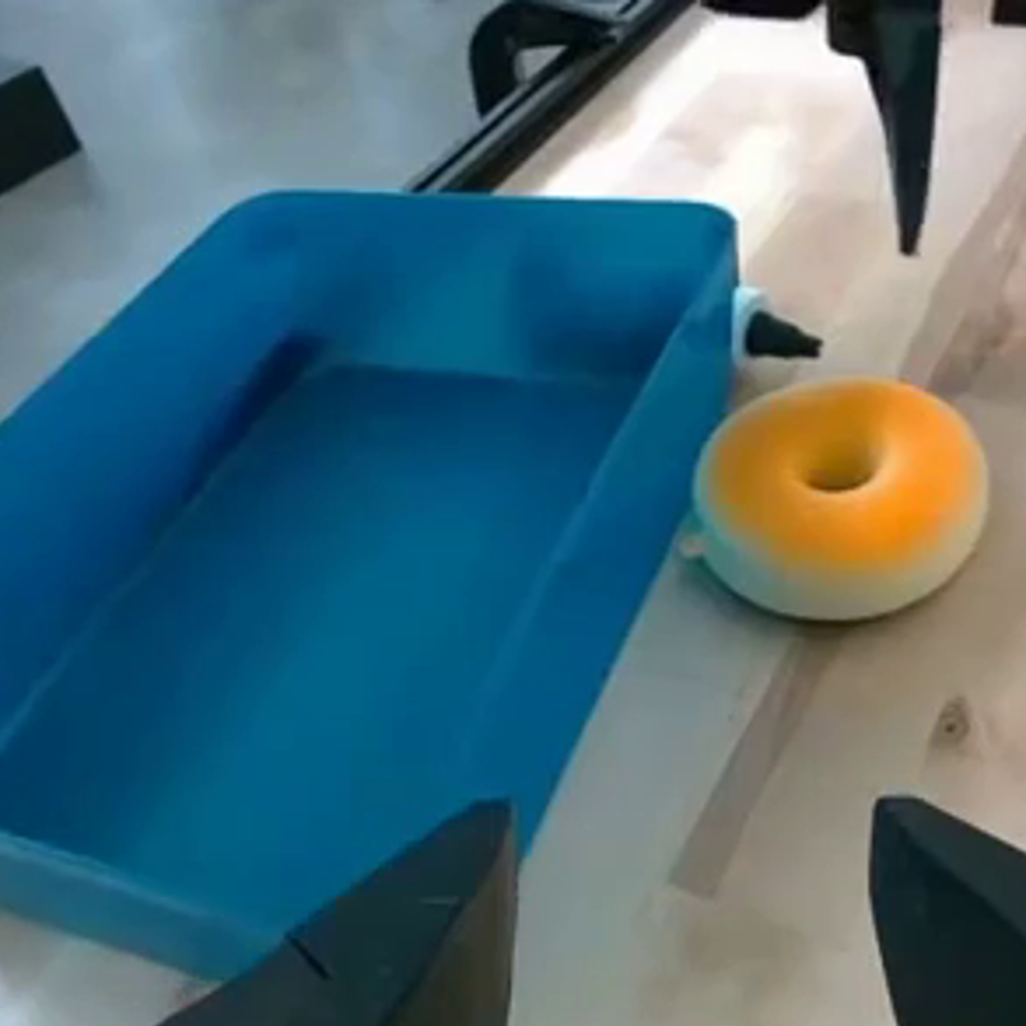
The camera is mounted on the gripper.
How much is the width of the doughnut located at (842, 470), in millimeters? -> I'd put it at 77mm.
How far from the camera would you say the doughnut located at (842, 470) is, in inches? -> Looks like 12.6in.
